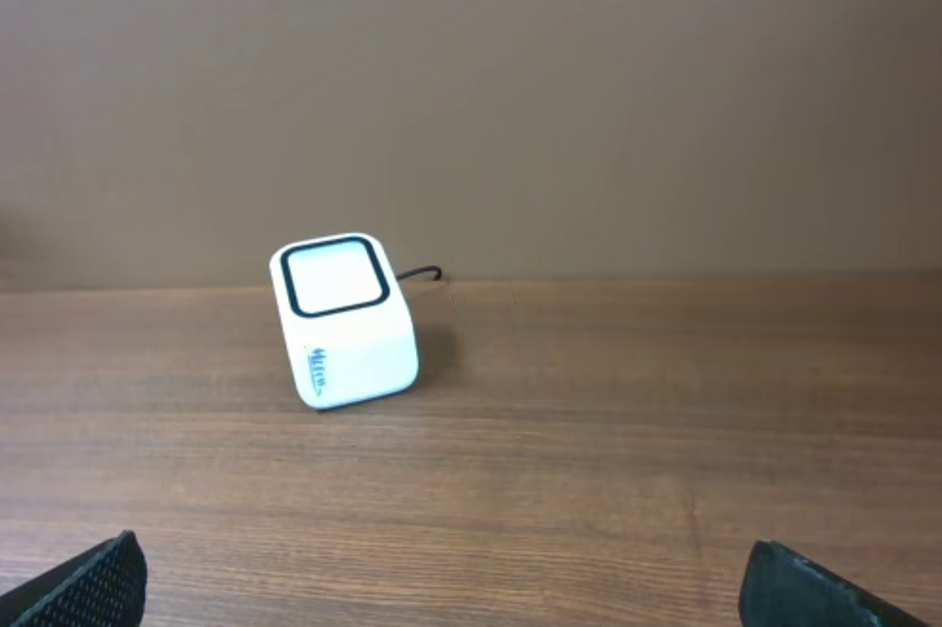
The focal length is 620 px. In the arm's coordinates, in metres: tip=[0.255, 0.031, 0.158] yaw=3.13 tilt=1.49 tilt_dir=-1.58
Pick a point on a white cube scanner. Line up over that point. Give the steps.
White cube scanner: at (344, 316)
Where the gripper would land: below the image
Offset right in the image ≈ -0.080 m
Offset up in the image ≈ 0.320 m
Image right, in the arm's axes = (cos(yaw), sin(yaw)) = (cos(3.13), sin(3.13)) = (-1.000, 0.012)
Image up, in the arm's axes = (-sin(yaw), cos(yaw)) = (-0.012, -1.000)
Move = offset right × image right + offset up × image up = -0.080 × (-1.000, 0.012) + 0.320 × (-0.012, -1.000) = (0.076, -0.321) m
New position = tip + move = (0.255, 0.031) + (0.076, -0.321) = (0.331, -0.290) m
Length of the move = √(0.076² + (-0.321)²) = 0.330 m
Lined up already (within 0.02 m)? 0.330 ≥ 0.02, so no
